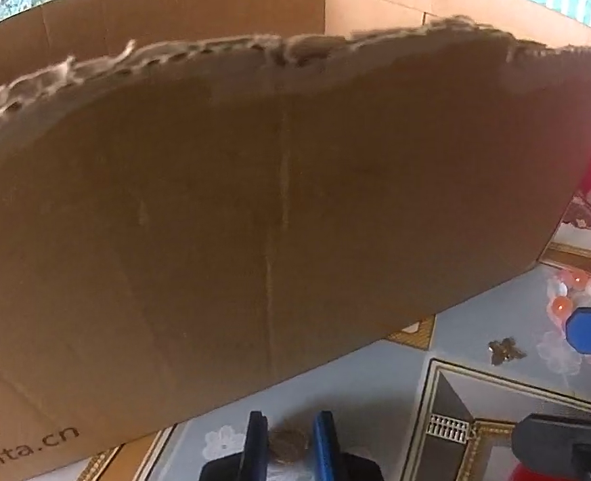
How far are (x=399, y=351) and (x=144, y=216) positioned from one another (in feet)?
0.346

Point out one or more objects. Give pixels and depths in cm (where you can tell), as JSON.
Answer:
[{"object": "bracelet", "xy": [564, 296]}, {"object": "torn cardboard box", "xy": [175, 225], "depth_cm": 7.1}]

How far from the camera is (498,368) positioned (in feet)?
0.443

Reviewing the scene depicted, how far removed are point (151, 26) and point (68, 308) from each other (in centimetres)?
22.1

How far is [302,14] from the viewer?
26.3 cm

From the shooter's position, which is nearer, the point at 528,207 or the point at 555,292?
the point at 528,207

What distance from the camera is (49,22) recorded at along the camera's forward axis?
0.192 meters

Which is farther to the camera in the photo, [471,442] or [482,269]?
[482,269]

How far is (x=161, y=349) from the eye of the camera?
91 millimetres

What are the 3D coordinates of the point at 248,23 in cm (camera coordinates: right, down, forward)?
(-3.0, -14.9, 25.3)

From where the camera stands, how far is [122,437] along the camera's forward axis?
0.108 m

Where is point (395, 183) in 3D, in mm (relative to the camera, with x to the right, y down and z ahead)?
(22, -13, 90)

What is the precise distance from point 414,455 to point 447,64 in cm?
10.8

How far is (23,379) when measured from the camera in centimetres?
7.4

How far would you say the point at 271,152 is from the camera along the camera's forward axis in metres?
0.071

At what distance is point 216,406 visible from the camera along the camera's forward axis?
0.395 feet

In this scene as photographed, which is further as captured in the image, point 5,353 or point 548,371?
point 548,371

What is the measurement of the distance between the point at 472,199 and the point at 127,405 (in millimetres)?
111
